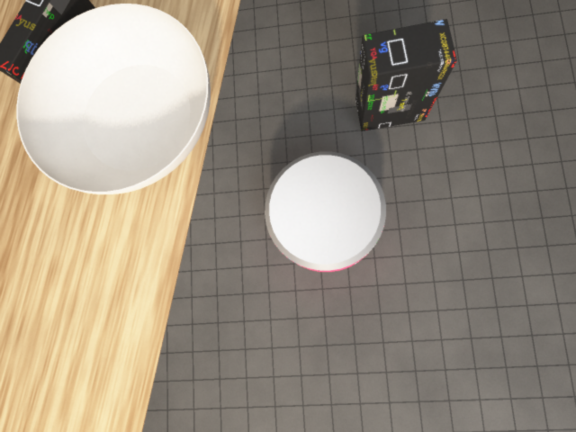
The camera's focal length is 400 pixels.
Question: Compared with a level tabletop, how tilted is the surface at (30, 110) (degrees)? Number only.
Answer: 74

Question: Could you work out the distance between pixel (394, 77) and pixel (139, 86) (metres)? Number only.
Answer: 0.221

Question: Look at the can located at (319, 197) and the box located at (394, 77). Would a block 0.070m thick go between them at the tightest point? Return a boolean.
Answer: false

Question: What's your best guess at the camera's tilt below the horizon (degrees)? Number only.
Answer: 78

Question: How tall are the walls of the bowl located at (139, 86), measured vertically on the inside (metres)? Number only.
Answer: 0.040

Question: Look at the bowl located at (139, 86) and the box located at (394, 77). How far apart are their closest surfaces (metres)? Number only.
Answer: 0.109

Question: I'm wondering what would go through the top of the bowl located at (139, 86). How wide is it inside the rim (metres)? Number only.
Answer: 0.151

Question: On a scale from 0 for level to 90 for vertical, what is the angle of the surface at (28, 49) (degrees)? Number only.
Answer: 90

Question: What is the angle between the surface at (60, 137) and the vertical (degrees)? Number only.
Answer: 46

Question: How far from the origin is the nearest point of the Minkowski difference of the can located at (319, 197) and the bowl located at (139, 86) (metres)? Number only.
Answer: 0.065

